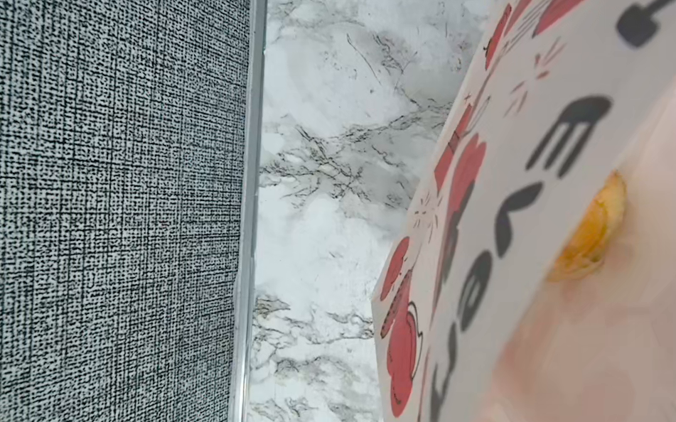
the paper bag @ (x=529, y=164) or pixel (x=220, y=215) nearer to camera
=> paper bag @ (x=529, y=164)
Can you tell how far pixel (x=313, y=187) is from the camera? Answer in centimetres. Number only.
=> 41.6
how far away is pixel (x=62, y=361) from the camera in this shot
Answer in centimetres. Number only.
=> 39.6
